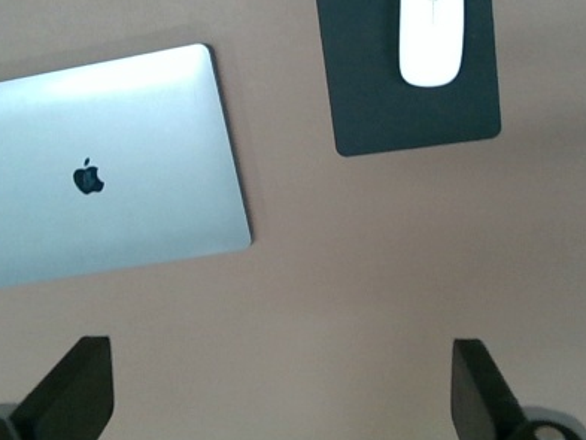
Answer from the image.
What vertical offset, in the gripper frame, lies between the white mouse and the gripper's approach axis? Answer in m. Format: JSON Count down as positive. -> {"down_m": -0.142}
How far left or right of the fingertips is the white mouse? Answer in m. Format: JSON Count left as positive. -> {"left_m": -0.114}
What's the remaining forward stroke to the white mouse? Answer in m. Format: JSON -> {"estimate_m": 0.374}
